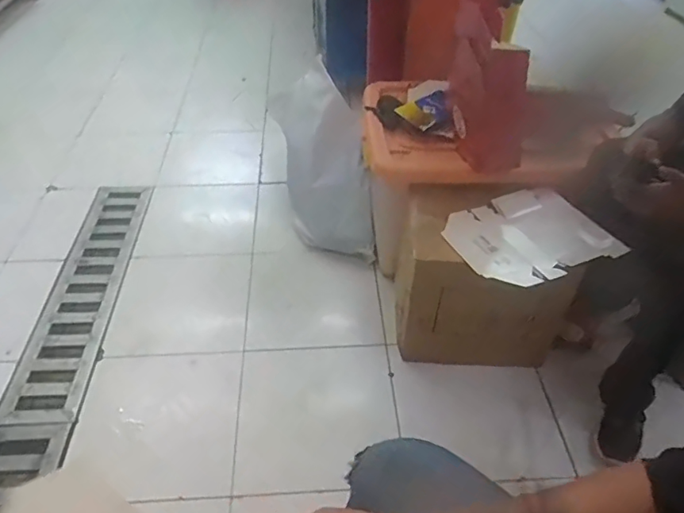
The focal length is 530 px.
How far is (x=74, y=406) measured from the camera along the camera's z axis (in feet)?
4.450

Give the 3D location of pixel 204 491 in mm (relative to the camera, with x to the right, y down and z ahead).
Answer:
(-316, 541, 1220)

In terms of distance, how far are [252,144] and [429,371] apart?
1193mm

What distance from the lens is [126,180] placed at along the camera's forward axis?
2203 millimetres

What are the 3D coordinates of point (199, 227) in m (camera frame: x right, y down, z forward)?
(-0.524, -0.107, 1.952)

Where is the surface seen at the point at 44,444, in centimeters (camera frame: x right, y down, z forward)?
(-72.3, 45.7, 129.2)

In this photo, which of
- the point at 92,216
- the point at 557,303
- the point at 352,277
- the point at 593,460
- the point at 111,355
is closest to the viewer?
the point at 593,460

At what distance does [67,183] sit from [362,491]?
1.867m

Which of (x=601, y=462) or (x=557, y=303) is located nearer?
(x=601, y=462)

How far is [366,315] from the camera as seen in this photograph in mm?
1706

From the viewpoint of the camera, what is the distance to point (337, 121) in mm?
1773

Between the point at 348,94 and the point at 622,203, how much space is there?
5.661ft

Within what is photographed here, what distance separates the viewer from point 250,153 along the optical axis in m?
2.164

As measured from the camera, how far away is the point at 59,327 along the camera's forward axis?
156.4 centimetres

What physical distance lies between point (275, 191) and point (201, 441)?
39.17 inches

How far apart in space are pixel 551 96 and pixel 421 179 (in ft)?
1.149

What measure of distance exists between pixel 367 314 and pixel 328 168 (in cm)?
51.3

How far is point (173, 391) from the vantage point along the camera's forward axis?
1.410 m

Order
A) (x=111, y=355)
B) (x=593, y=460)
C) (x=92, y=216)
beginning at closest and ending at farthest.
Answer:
(x=593, y=460), (x=111, y=355), (x=92, y=216)

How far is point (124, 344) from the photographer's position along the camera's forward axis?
1578 mm

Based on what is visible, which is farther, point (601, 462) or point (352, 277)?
point (352, 277)

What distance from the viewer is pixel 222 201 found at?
6.504 feet
